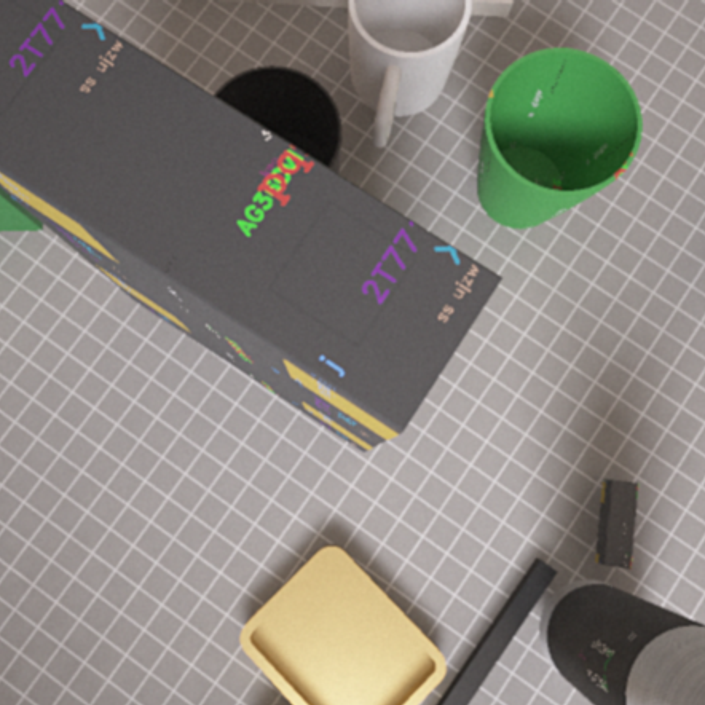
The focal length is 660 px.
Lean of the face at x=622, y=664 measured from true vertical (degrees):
0
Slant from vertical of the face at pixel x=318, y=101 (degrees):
1
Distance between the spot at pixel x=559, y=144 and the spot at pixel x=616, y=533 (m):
0.259
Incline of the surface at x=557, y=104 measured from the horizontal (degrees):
81
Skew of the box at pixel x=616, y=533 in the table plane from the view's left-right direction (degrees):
82
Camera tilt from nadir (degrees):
10
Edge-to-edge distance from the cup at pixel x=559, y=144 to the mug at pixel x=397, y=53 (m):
0.041
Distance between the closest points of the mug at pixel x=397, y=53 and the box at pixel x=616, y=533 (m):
0.261
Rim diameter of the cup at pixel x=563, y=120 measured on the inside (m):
0.084
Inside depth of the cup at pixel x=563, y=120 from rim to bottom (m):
0.085
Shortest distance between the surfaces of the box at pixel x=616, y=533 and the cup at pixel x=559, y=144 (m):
0.172
